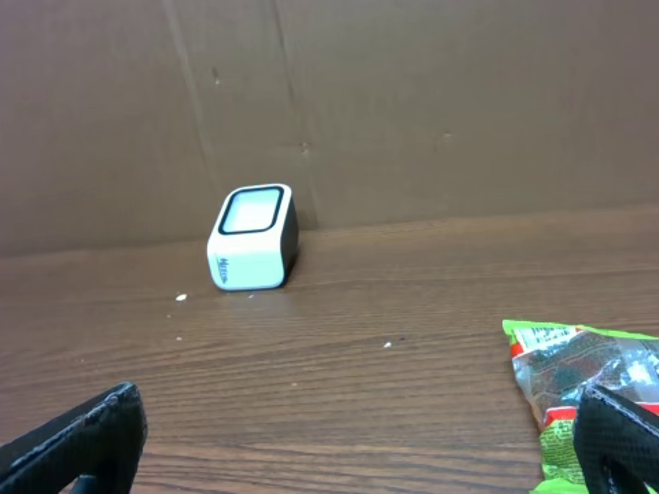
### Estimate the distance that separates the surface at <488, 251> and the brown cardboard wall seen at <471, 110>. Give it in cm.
18.0 centimetres.

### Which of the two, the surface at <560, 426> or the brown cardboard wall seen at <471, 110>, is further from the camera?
The brown cardboard wall seen at <471, 110>.

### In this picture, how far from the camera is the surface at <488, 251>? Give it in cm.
50.6 centimetres.

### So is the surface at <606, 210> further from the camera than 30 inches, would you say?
Nope.

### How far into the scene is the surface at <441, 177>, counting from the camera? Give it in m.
0.588 metres.

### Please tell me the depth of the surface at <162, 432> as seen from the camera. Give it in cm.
35.1 centimetres.

